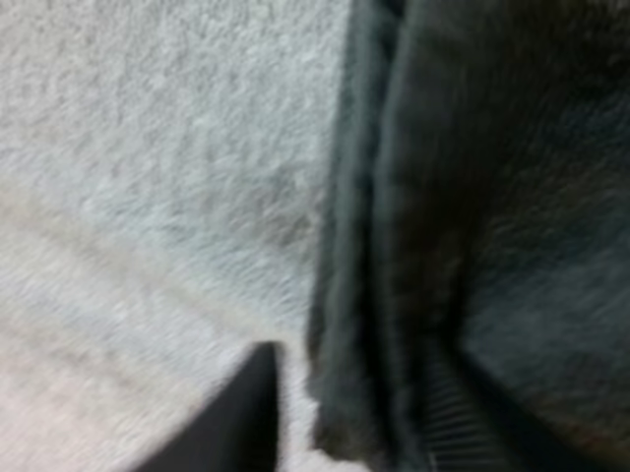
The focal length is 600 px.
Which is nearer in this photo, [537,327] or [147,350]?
[537,327]

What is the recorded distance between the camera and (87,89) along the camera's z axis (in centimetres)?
17.1

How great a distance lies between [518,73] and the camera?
0.118m

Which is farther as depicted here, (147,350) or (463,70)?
(147,350)

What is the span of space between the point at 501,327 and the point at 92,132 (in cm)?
12.5

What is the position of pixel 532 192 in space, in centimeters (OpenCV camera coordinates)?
(4.5, -1.2, 13.0)

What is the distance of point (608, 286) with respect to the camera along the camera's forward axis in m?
0.131

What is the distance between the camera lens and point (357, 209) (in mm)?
132

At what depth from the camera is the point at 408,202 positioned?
0.130 metres

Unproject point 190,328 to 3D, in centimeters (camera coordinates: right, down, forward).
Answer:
(-4.0, 2.5, 18.3)

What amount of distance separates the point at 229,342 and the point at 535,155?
0.332 feet

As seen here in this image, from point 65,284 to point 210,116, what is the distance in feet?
0.257

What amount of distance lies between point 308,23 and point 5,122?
100mm

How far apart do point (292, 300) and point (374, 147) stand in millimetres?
52

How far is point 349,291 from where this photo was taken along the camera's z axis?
0.133 m

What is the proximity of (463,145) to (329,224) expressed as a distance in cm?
3.6

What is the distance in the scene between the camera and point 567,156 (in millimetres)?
126

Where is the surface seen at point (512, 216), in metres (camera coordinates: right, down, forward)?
(0.042, -0.006, 0.133)

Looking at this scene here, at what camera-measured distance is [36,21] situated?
0.168 meters

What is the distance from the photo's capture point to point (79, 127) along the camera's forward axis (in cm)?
17.5
